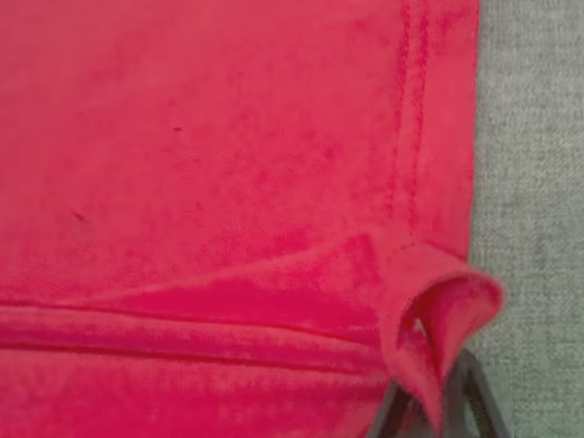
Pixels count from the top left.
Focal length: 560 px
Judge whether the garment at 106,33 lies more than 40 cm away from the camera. no
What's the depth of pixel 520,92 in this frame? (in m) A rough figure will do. around 0.13 m
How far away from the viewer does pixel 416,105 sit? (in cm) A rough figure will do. around 13 cm
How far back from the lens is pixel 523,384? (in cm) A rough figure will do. around 10 cm
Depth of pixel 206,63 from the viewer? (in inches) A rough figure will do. around 6 in
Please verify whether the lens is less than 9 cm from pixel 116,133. no
